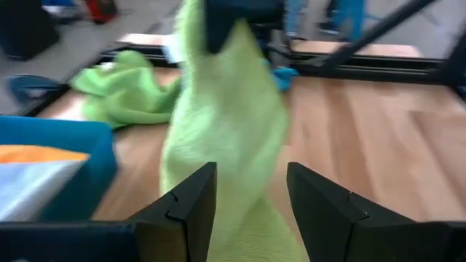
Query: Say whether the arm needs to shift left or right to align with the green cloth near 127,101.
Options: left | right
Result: left
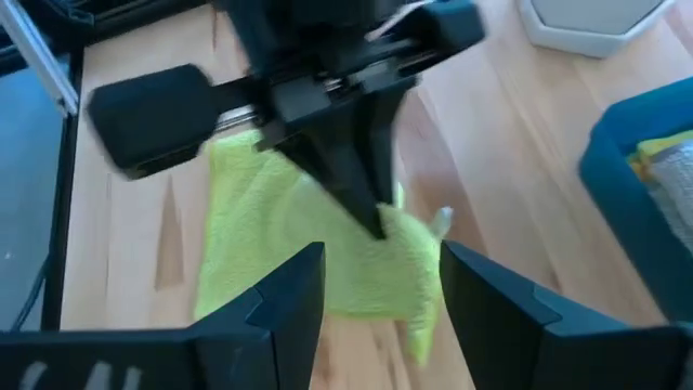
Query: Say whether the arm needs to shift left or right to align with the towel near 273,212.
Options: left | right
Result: left
